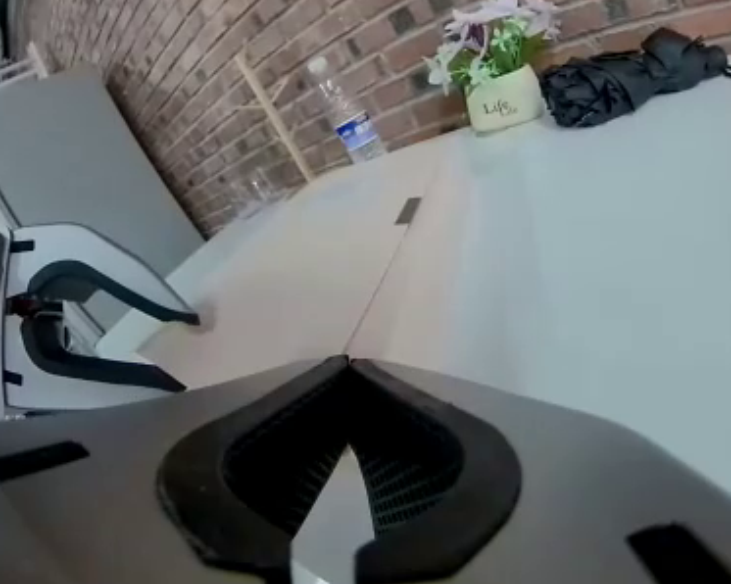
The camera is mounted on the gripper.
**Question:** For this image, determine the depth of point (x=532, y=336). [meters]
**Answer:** Its depth is about 0.168m.

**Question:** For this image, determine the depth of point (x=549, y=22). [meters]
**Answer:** Its depth is about 0.278m.

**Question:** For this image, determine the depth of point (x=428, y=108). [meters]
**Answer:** Its depth is about 0.494m.

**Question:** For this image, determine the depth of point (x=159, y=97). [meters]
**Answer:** Its depth is about 0.689m.

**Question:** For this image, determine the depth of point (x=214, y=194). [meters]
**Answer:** Its depth is about 0.942m.

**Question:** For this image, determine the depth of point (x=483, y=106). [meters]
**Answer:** Its depth is about 0.377m.

